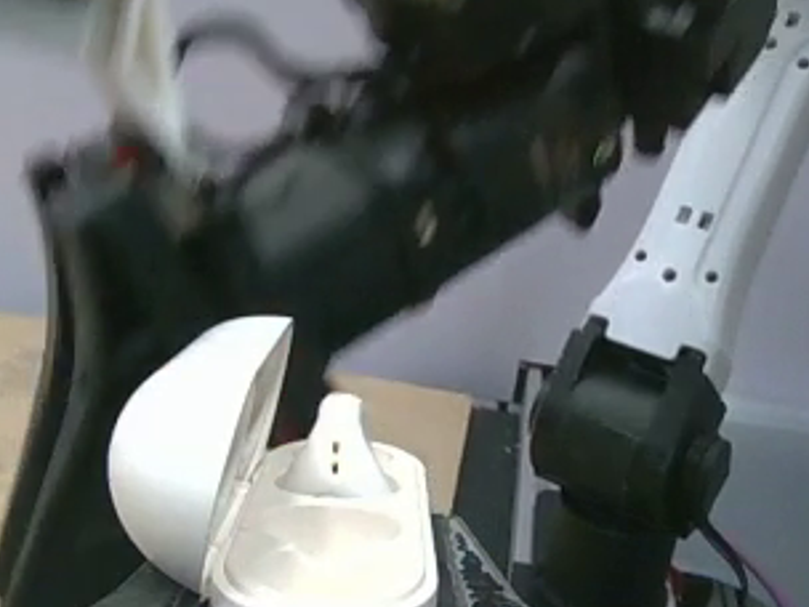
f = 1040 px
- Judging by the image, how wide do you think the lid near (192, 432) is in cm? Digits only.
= 1.6
